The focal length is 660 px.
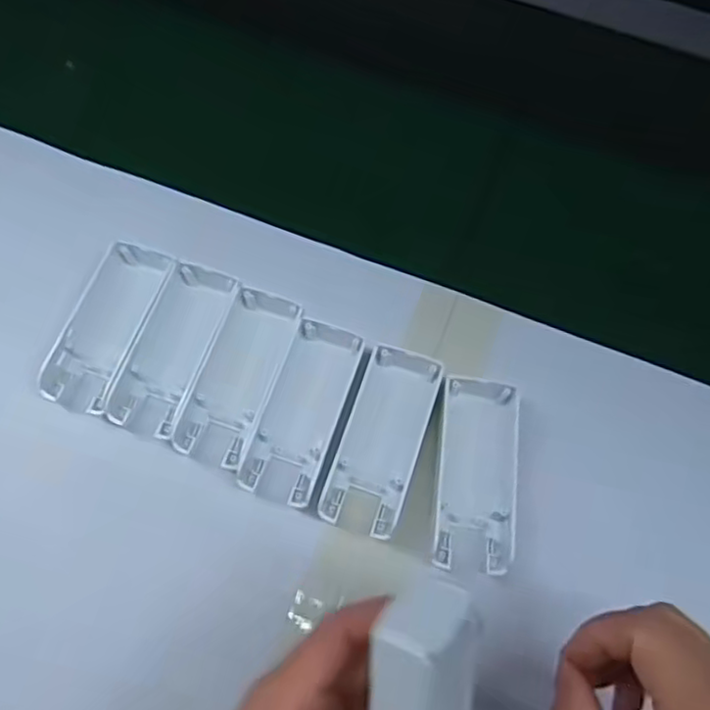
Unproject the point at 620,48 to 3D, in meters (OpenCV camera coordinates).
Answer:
(0.202, -0.234, 0.499)

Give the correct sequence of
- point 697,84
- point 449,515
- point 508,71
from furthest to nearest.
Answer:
point 508,71 → point 697,84 → point 449,515

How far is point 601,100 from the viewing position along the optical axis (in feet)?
1.668

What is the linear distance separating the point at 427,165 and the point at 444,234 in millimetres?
60

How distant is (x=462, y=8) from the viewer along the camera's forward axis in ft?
1.754

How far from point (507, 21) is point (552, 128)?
3.71 inches

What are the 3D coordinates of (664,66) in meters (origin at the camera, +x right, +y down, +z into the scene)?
(0.230, -0.215, 0.487)

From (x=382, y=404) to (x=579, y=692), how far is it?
0.191m

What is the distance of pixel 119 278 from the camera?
17.01 inches

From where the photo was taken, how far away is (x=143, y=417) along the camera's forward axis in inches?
16.19

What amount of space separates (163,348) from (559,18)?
1.302ft

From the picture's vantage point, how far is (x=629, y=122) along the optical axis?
1.665ft

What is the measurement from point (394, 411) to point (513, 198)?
0.789ft

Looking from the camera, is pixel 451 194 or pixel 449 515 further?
pixel 451 194

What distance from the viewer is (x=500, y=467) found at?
0.399m

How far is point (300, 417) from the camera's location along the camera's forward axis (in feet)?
1.333

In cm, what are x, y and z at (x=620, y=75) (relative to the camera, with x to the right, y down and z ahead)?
(20.3, -21.3, 50.0)

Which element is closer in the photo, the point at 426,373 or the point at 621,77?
the point at 426,373

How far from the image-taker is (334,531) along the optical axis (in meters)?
0.379

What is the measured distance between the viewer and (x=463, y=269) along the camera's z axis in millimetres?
564

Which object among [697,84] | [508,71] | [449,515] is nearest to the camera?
[449,515]

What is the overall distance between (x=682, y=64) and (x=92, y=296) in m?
0.447

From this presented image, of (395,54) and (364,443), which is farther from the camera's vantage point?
(395,54)
